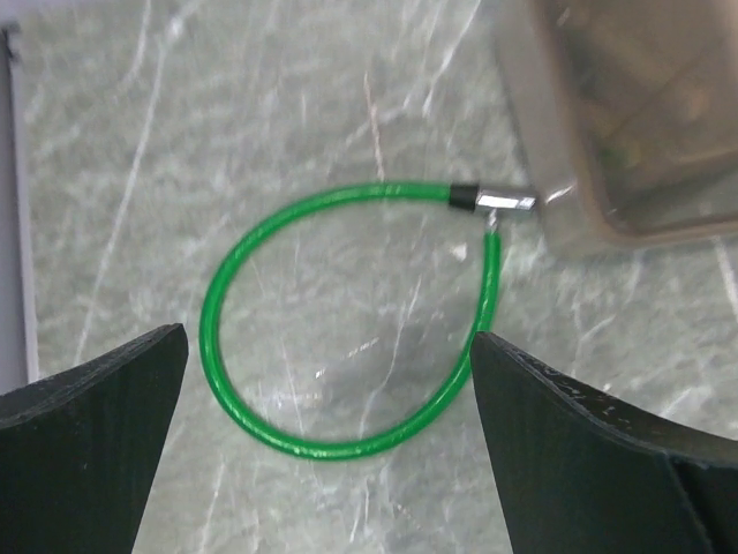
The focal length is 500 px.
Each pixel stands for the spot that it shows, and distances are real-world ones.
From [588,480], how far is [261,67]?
1.287ft

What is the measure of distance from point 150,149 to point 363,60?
0.18 m

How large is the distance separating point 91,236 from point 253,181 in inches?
5.21

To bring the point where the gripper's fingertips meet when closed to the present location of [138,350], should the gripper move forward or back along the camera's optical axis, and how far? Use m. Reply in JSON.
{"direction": "back", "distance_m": 0.033}

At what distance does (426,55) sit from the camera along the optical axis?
0.39m

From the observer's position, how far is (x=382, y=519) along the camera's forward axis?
336mm

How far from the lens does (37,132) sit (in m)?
0.39

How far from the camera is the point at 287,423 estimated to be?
348 mm

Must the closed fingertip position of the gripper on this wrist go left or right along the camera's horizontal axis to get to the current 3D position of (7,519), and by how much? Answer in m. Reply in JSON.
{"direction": "left", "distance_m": 0.041}

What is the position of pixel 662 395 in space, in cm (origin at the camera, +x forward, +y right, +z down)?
(34.4, 19.9, 8.0)

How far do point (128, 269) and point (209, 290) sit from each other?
6.9 centimetres

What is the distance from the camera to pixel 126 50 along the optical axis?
40.0 centimetres

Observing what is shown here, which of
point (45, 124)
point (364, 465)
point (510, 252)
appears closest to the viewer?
point (364, 465)

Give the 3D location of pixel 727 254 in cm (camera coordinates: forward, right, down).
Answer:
(35.9, 25.2, -1.6)

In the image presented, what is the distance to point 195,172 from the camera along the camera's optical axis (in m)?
0.38

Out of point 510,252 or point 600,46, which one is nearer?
point 600,46

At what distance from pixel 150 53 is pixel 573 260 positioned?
369 millimetres

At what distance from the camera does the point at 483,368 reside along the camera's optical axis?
0.14 meters

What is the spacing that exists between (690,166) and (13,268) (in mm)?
469

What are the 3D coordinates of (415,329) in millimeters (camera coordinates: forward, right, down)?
(356, 33, 37)

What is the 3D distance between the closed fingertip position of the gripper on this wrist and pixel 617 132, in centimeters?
17.4

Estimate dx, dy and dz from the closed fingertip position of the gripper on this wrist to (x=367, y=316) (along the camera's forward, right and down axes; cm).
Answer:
(21.0, 1.1, 1.0)

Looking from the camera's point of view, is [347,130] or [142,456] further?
[347,130]

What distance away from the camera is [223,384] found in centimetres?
34.6

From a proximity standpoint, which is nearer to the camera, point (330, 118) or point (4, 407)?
point (4, 407)

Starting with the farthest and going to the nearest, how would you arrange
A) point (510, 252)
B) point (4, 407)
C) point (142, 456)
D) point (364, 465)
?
1. point (510, 252)
2. point (364, 465)
3. point (142, 456)
4. point (4, 407)

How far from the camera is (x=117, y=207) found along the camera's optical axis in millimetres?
378
